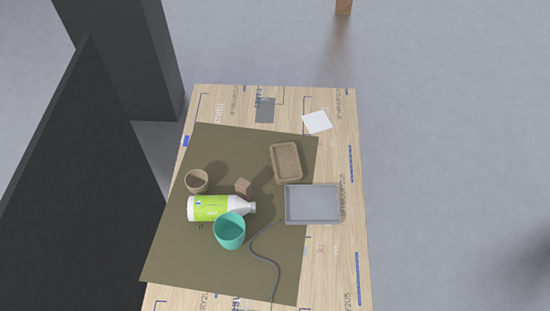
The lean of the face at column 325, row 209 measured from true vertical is 90°.
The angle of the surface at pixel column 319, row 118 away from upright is 90°.
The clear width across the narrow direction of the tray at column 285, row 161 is 6.2cm.
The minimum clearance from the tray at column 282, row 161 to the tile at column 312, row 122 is 6.9cm.
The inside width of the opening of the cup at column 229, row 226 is 7.6cm.
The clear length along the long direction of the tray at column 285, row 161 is 11.8cm.
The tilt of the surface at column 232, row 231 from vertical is 90°.
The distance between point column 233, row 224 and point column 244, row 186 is 10.4cm.
